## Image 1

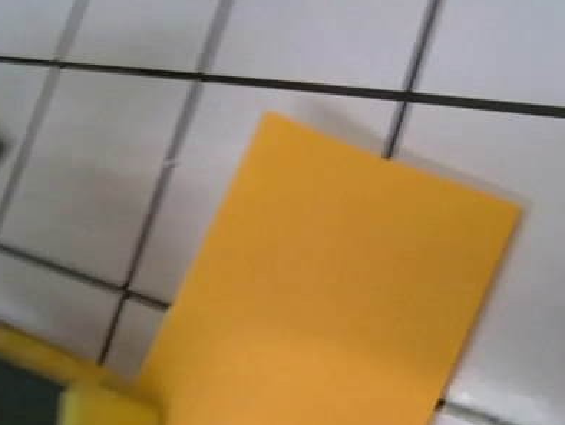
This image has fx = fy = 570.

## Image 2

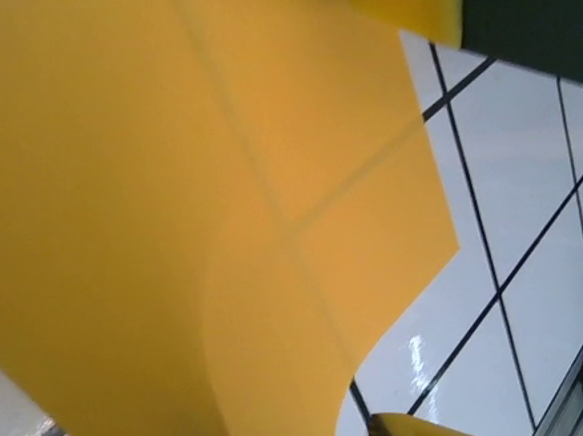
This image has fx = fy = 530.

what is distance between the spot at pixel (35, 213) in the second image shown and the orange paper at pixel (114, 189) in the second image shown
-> 1.9 cm.
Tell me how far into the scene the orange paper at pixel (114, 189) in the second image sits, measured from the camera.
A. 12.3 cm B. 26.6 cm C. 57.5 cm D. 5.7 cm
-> A
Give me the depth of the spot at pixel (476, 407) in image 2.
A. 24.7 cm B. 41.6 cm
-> A
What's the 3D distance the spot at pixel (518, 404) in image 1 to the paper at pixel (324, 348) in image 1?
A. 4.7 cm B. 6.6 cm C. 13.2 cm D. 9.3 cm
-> B
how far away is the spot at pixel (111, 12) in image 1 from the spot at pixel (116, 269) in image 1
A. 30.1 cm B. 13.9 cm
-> B
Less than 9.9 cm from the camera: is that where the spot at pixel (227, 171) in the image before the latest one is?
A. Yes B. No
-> B
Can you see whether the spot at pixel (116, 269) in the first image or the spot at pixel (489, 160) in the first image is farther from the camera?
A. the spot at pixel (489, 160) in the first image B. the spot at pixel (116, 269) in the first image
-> B
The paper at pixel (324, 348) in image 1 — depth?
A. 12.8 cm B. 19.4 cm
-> B
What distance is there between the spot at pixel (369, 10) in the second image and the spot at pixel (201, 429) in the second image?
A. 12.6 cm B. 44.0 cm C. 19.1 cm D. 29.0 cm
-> A
